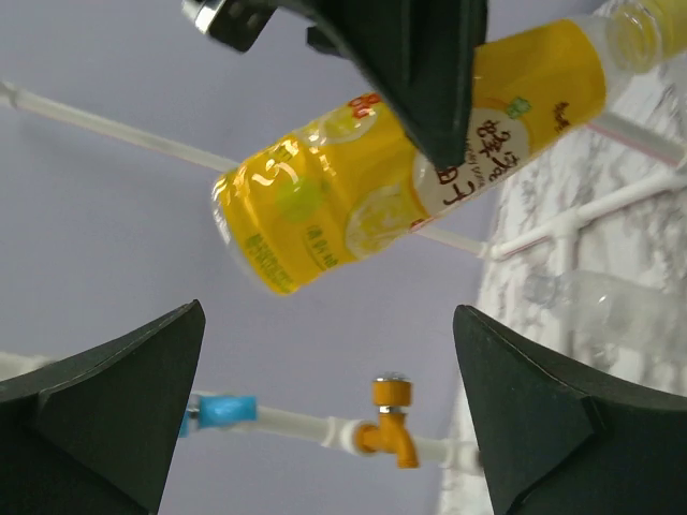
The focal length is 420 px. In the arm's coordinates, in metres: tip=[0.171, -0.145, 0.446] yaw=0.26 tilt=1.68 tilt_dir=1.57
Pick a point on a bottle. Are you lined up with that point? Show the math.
Bottle: pixel (624, 313)
Going straight down, the gripper lands: right of the picture
Offset right in the picture ≈ -0.038 m
Offset up in the picture ≈ 0.180 m
Picture right, in the arm's axes = (cos(yaw), sin(yaw)) = (cos(0.26), sin(0.26)) = (0.966, 0.257)
Picture up, in the arm's axes = (-sin(yaw), cos(yaw)) = (-0.257, 0.966)
Move = offset right * picture right + offset up * picture up = -0.038 * (0.966, 0.257) + 0.180 * (-0.257, 0.966) = (-0.083, 0.164) m
Goal = tip + move = (0.171, -0.145) + (-0.083, 0.164) = (0.088, 0.019) m
Distance to move = sqrt((-0.083)^2 + 0.164^2) = 0.184 m
Lined up (within 0.02 m)? 0.184 >= 0.02, so no
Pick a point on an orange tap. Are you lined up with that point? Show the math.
Orange tap: pixel (392, 391)
Going straight down, the gripper lands: right of the picture
Offset right in the picture ≈ -0.178 m
Offset up in the picture ≈ 0.141 m
Picture right, in the arm's axes = (cos(yaw), sin(yaw)) = (cos(0.26), sin(0.26)) = (0.966, 0.257)
Picture up, in the arm's axes = (-sin(yaw), cos(yaw)) = (-0.257, 0.966)
Move = offset right * picture right + offset up * picture up = -0.178 * (0.966, 0.257) + 0.141 * (-0.257, 0.966) = (-0.208, 0.090) m
Goal = tip + move = (0.171, -0.145) + (-0.208, 0.090) = (-0.037, -0.055) m
Distance to move = sqrt((-0.208)^2 + 0.090^2) = 0.227 m
Lined up (within 0.02 m)? 0.227 >= 0.02, so no
